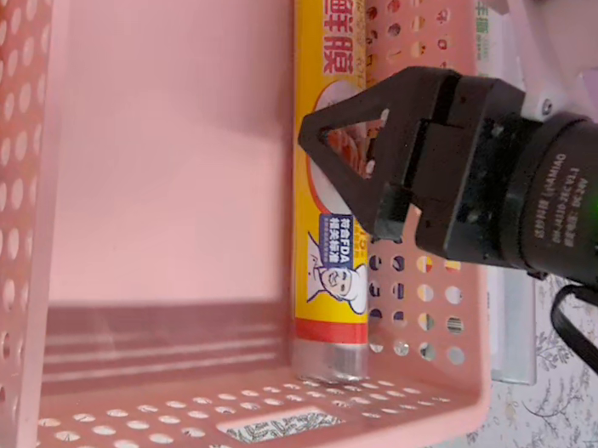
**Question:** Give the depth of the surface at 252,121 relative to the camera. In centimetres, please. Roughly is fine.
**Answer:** 32 cm

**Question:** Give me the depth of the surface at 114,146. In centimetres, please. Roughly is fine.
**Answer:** 25 cm

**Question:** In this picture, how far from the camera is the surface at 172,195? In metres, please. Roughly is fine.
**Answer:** 0.27 m

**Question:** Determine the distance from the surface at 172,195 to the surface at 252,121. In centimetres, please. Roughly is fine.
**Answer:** 7 cm

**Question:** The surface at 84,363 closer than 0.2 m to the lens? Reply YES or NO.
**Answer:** NO

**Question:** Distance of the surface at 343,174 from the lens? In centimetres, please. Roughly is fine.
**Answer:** 28 cm

